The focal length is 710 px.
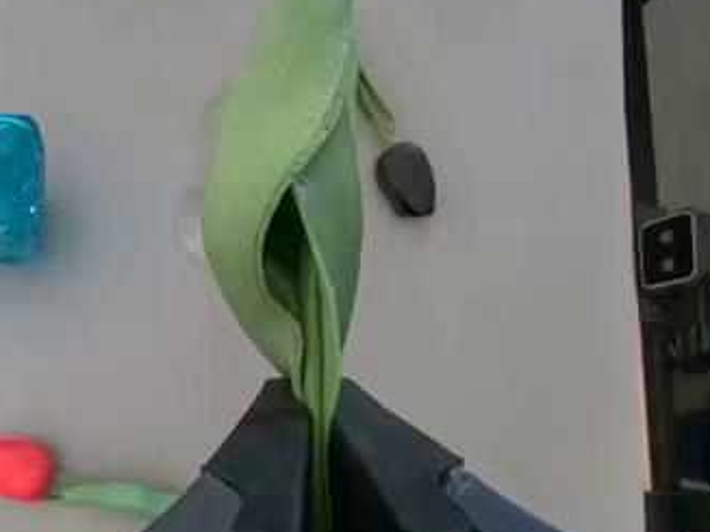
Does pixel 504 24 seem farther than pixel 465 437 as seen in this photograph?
Yes

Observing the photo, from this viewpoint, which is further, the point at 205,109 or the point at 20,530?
the point at 205,109

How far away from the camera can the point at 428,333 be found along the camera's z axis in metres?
0.442

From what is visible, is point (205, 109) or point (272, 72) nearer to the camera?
point (272, 72)

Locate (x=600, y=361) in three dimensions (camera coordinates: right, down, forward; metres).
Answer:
(0.151, 0.061, 0.467)

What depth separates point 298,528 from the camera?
6.4cm

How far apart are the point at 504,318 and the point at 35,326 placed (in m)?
0.285

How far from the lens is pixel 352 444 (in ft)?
0.272

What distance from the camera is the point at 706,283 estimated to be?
0.449m

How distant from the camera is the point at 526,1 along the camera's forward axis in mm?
515

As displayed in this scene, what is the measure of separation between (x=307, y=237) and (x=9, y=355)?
1.125 ft

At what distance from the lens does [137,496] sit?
35.8 cm

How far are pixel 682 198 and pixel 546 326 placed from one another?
3.974ft

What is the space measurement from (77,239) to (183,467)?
14.7cm

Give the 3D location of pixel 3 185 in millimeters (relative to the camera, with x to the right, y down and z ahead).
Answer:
(-157, -36, 297)

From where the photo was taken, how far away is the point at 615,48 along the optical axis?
0.523 meters

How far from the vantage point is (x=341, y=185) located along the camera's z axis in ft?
0.332
